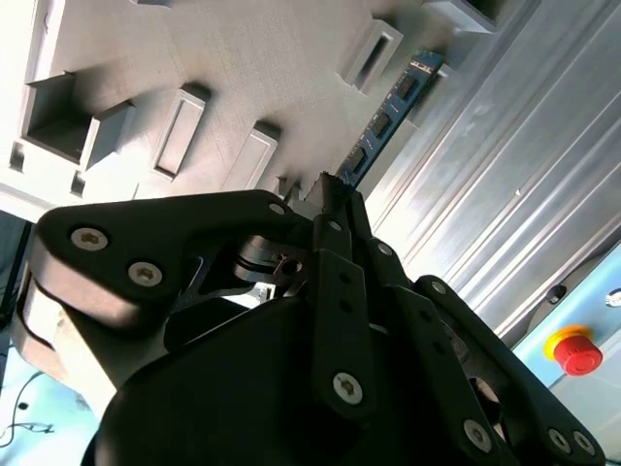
To grasp the red button, the gripper must open about 2.7 cm.
The distance from the camera to the red button comes out to 27.0 cm.
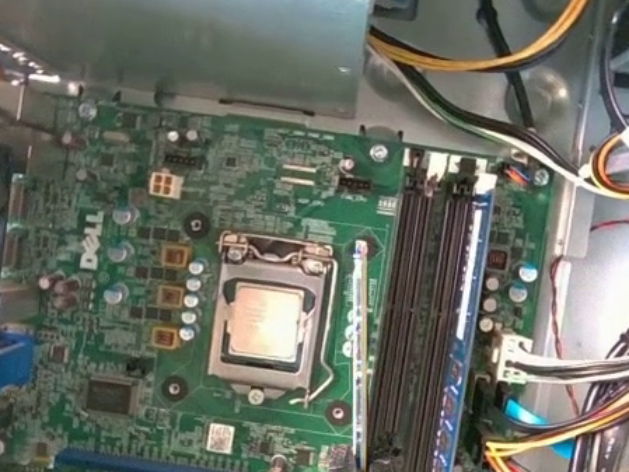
To grasp the CPU socket, the gripper must open about 4.9 cm.
The distance from the camera to the CPU socket comes out to 24.6 cm.
